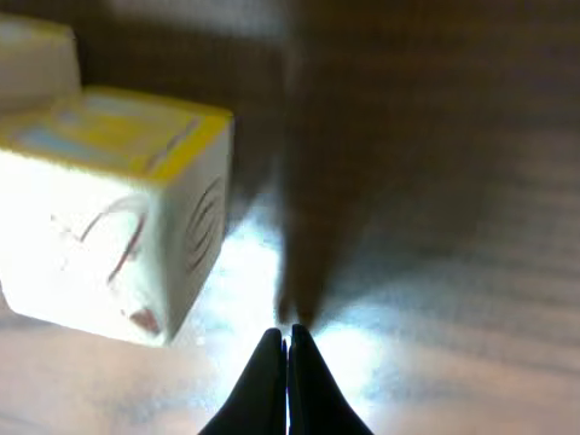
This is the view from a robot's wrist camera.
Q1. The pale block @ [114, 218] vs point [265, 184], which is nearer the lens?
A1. The pale block @ [114, 218]

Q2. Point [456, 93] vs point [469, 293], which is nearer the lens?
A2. Point [456, 93]

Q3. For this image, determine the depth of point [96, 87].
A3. 7.3 cm

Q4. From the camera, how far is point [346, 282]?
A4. 8.8 cm

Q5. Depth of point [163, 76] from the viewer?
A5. 7.0 cm

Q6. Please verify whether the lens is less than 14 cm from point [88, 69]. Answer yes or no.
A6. Yes

